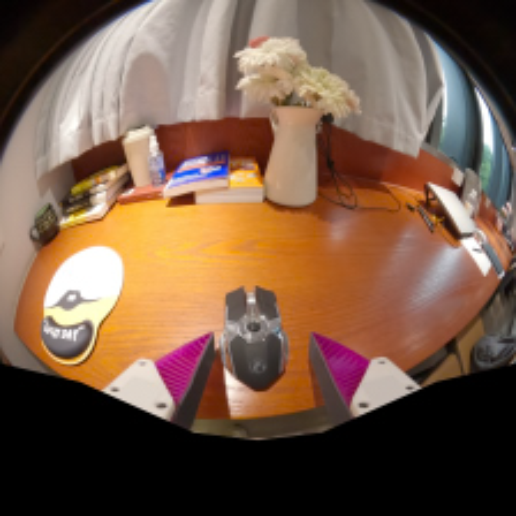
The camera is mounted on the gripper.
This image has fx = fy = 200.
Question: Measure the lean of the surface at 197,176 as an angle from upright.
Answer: 84 degrees

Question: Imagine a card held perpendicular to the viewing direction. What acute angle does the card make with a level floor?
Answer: 45 degrees

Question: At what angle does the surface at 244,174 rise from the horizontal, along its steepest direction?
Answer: 3 degrees

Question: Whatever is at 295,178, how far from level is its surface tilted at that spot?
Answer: 79 degrees

